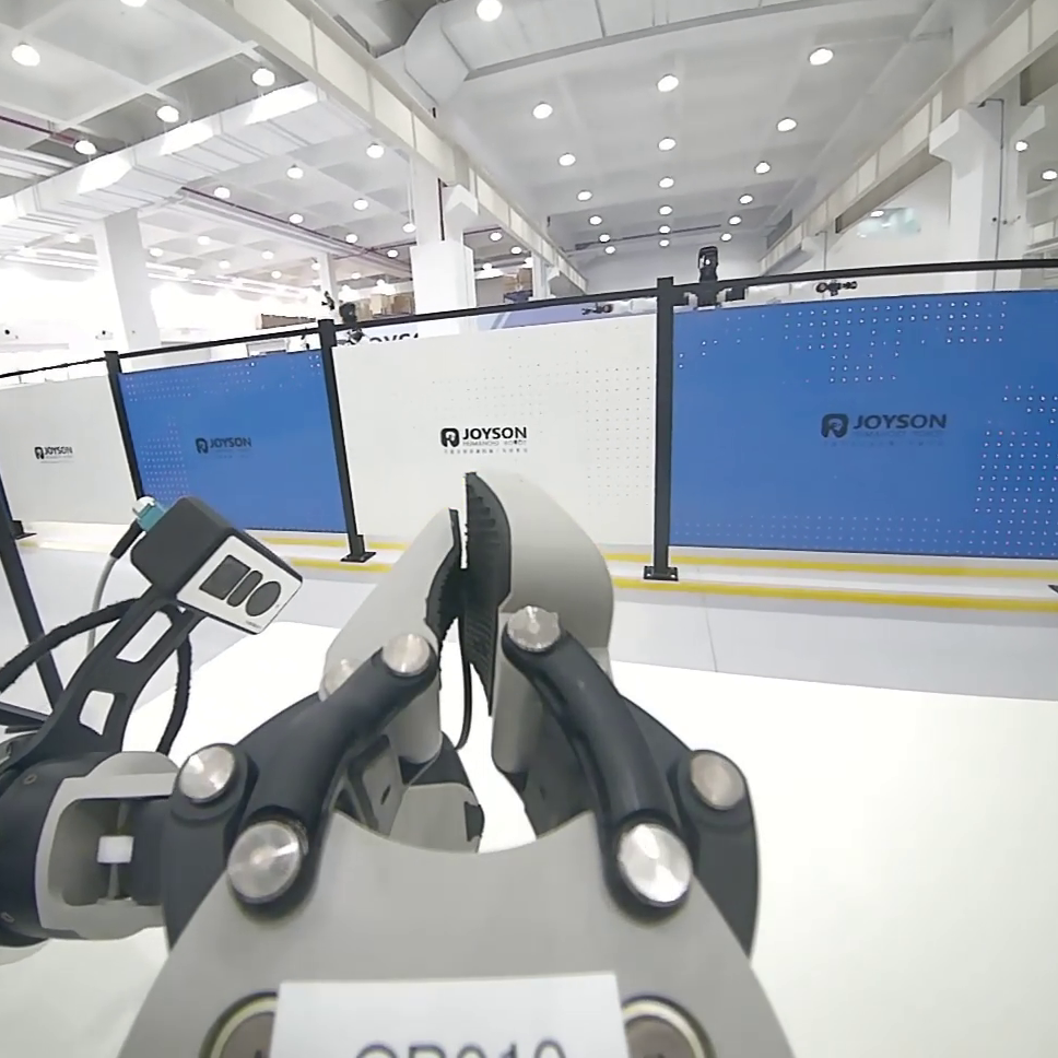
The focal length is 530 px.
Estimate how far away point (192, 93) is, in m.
3.920
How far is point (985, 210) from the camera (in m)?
3.513
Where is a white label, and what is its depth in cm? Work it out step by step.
Pixel: (453, 1020)
Edge pixels: (274, 1014), (621, 1014)
Span in pixels = 621 - 274 = 347 px
True span ≈ 3.1 cm
Depth = focal length · true span / span in pixels = 530 · 3.1 / 347 = 4.7 cm
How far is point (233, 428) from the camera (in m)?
2.900
